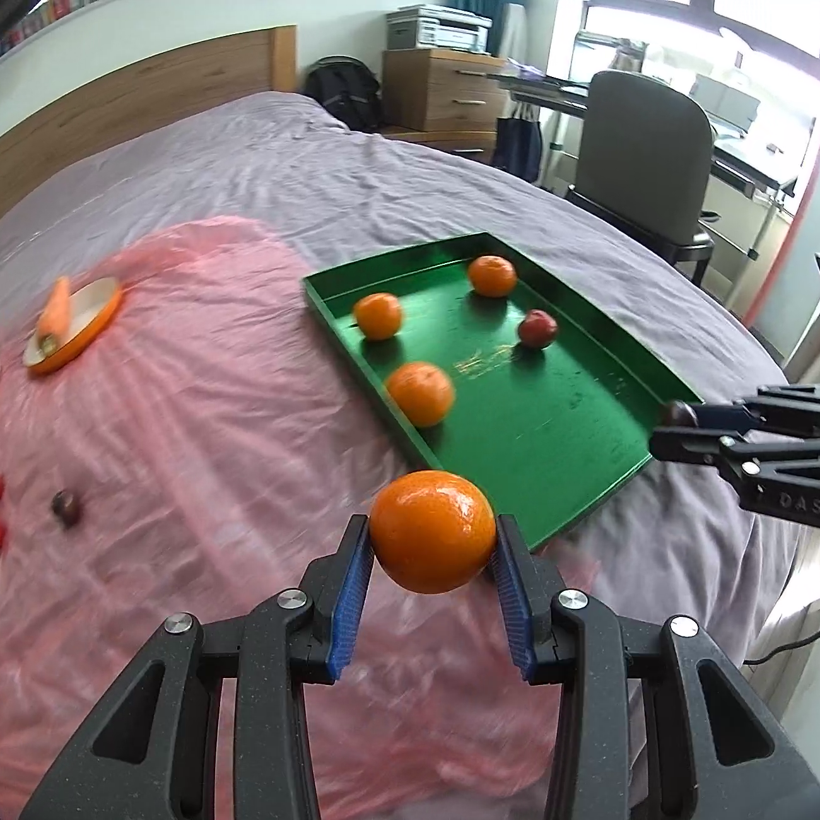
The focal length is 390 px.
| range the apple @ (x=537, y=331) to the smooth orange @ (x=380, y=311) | 0.13 meters. |
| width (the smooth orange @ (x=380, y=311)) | 0.04 meters. |
